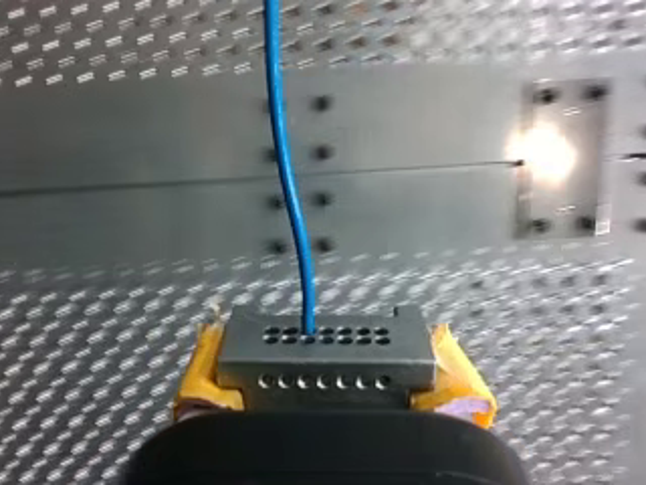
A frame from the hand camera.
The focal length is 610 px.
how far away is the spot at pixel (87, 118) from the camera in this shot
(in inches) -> Around 15.4 in.
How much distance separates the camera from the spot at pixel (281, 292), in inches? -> About 16.2 in.
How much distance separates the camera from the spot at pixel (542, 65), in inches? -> It's roughly 15.1 in from the lens.
